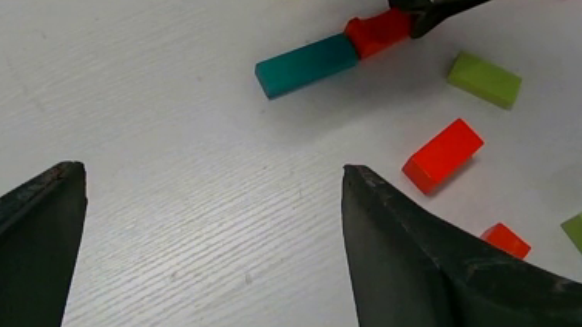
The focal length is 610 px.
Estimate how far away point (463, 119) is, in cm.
45.1
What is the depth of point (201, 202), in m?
0.417
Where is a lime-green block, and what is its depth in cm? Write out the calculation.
Pixel: (476, 76)
Edges: (454, 66), (517, 95)
Size in the image = √((517 - 454)² + (95 - 66)²) = 69 px
Physical size ≈ 5.1 cm
Distance from the camera = focal length × physical size / size in the image = 610 × 5.1 / 69 = 45.1 cm
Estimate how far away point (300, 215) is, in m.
0.415
